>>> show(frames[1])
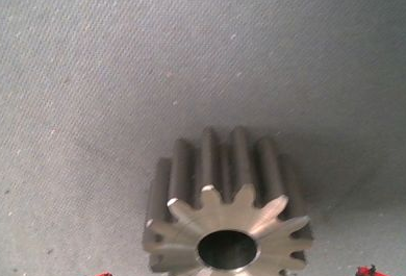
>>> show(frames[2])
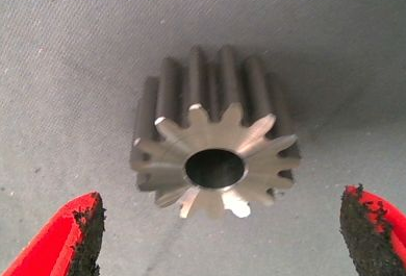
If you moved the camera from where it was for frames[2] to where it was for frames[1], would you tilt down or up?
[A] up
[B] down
[A] up

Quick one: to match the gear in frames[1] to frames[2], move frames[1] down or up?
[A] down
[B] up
[B] up

